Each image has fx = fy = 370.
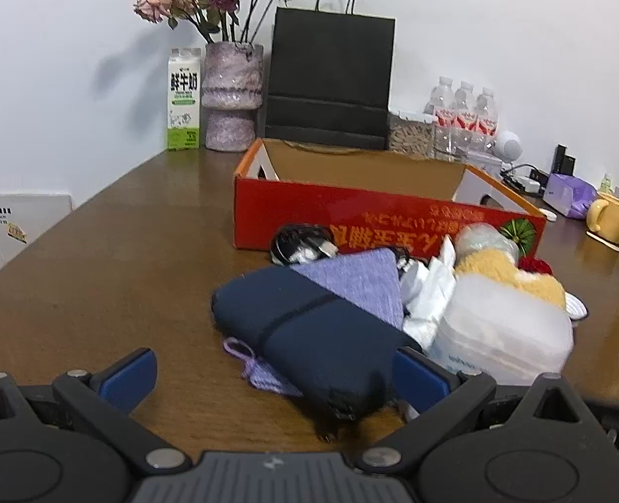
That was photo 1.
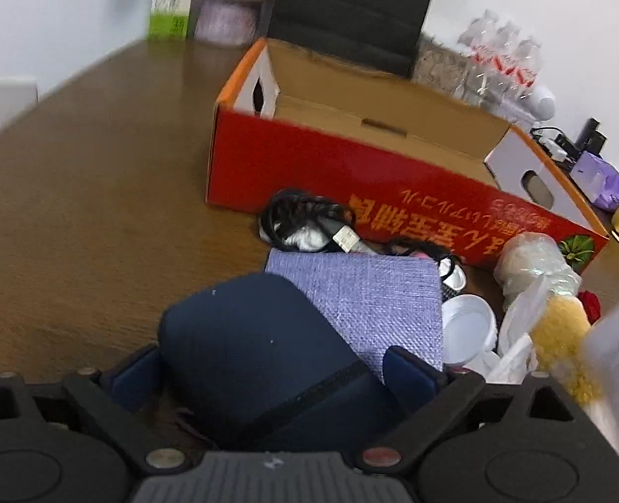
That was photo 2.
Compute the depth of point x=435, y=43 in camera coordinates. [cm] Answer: approx. 56.7 cm
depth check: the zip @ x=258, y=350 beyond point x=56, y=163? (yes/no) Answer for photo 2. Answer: no
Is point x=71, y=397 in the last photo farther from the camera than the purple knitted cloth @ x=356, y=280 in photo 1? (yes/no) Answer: no
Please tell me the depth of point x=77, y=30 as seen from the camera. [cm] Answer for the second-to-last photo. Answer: approx. 72.2 cm
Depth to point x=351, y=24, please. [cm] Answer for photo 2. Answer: approx. 55.3 cm
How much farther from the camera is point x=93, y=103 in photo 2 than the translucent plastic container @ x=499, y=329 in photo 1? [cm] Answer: 17.5 cm
